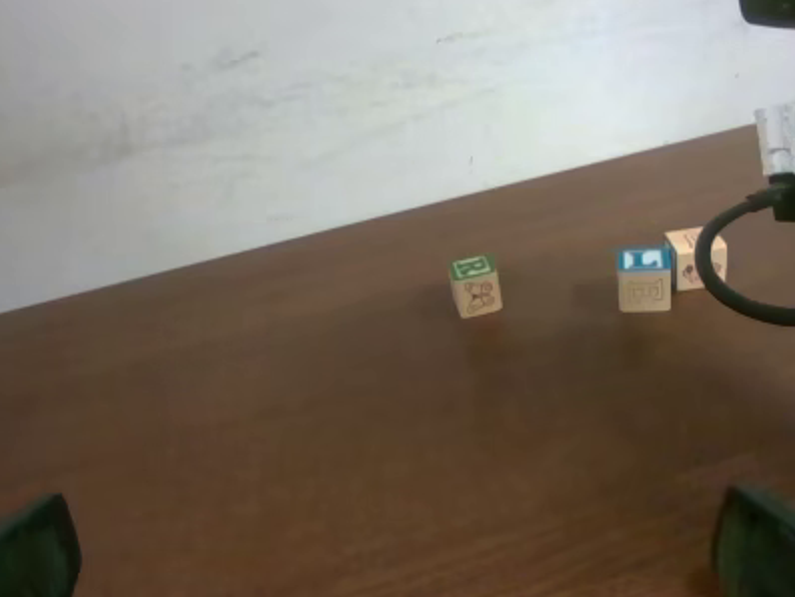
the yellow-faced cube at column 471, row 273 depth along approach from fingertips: 33.3 centimeters
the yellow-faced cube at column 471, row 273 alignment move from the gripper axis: Right 4.8 centimeters and down 11.0 centimeters
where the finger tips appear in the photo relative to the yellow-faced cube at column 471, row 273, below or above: Below
